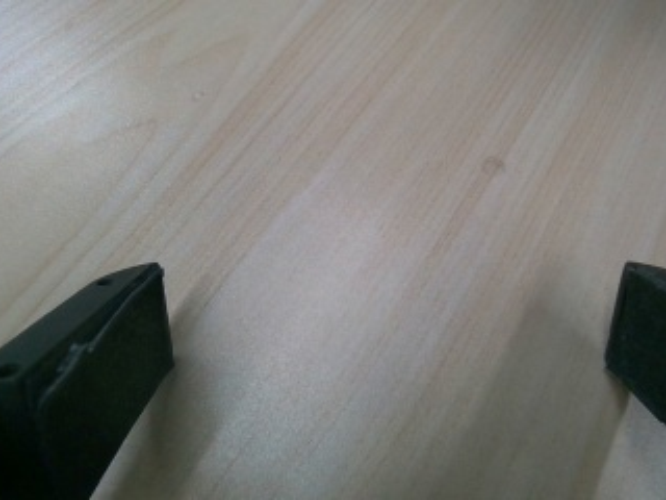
Input: Looking at this photo, is the surface at column 121, row 330 farther from the camera than the surface at column 188, row 251? Answer yes or no.
Output: No.
Input: In this picture, how far from the camera is the surface at column 279, row 457?
Output: Approx. 89 millimeters.
Input: Looking at this photo, what's the depth of the surface at column 579, row 346?
Output: Approx. 98 millimeters.
Input: What's the distance from my viewpoint to the surface at column 263, row 211?
Output: Approx. 114 millimeters.
Input: The surface at column 342, row 398 closer than 200 millimeters to the lens? Answer yes or no.
Output: Yes.
Input: distance the surface at column 579, row 346 and the surface at column 279, row 457
Output: Approx. 68 millimeters.
Input: The surface at column 379, row 276 — depth?
Output: Approx. 106 millimeters.
